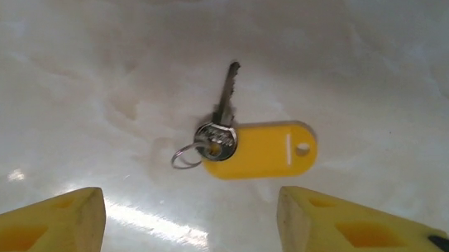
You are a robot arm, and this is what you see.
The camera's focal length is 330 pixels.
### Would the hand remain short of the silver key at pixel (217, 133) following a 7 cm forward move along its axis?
No

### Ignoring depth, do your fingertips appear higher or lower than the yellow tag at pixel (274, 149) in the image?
Lower

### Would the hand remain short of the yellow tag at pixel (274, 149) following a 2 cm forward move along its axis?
Yes

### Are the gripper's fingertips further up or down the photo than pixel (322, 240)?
Up

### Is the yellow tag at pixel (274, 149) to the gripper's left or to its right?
Right

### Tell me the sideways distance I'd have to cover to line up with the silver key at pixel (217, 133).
1.2 cm right

